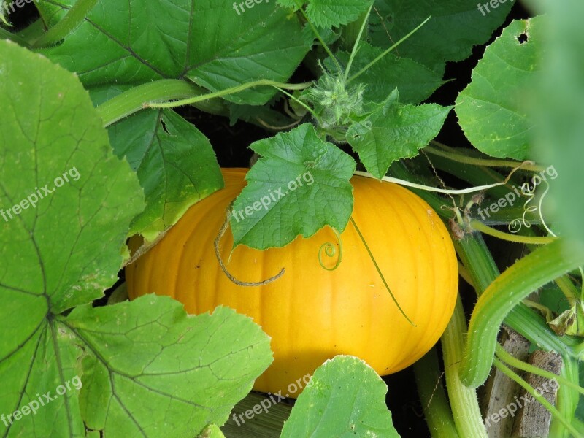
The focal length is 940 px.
the curly tendril at (331,252)_width - 2 cm.
the pumpkin at (310,288) vs the leaf stem at (435,188) (larger) - The pumpkin.
the curly tendril at (331,252) distance from viewpoint - 82 cm.
